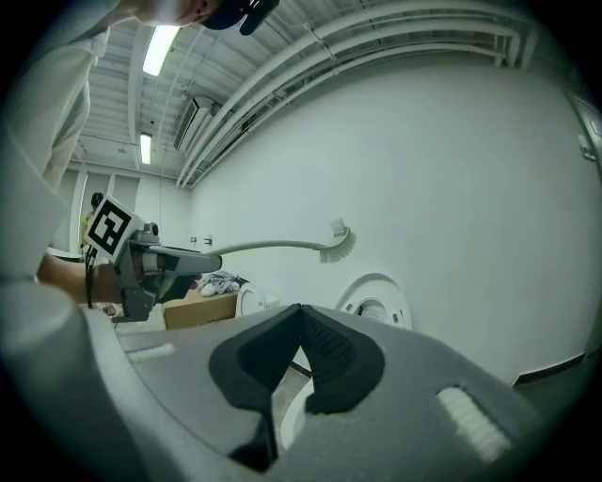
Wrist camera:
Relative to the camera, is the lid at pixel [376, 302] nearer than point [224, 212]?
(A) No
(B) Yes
(B) Yes
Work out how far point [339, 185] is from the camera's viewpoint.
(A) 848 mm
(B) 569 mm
(A) 848 mm
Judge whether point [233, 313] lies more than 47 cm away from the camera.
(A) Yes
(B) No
(A) Yes
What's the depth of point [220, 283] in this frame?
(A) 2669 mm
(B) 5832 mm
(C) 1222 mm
(C) 1222 mm
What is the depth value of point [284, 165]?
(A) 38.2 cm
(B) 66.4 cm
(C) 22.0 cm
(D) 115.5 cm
(D) 115.5 cm
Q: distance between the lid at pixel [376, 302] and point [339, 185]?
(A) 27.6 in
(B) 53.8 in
(A) 27.6 in
